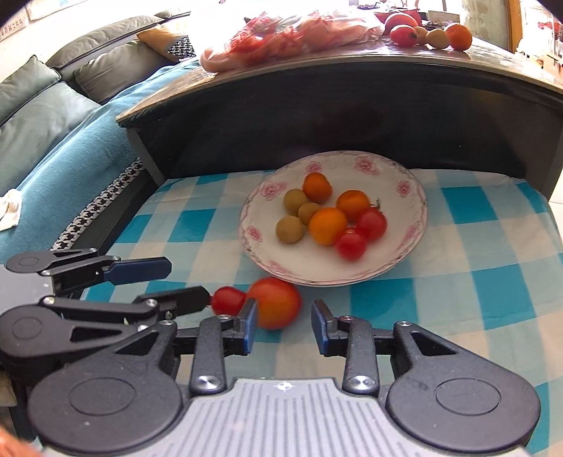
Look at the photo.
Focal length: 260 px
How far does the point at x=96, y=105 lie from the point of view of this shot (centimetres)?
78.0 centimetres

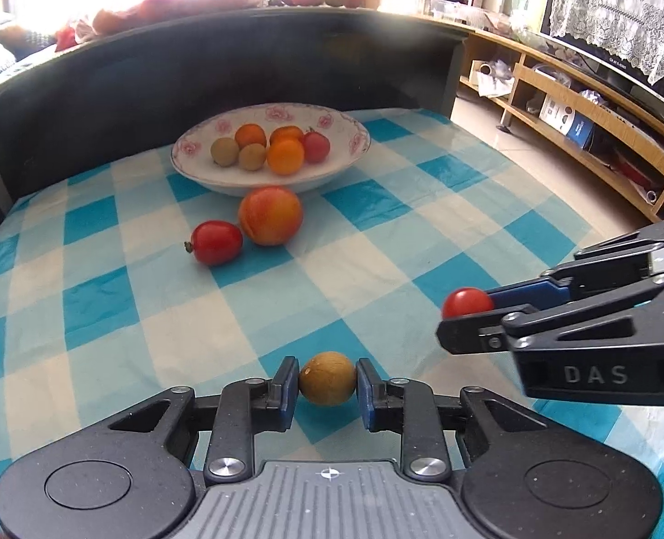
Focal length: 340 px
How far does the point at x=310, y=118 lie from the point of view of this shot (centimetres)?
35.7 centimetres

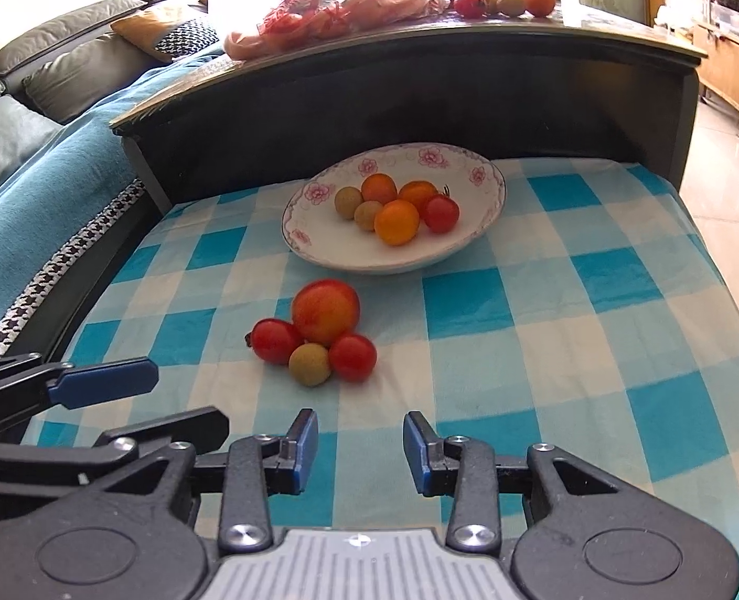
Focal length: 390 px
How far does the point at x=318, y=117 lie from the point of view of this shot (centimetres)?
36.4 centimetres

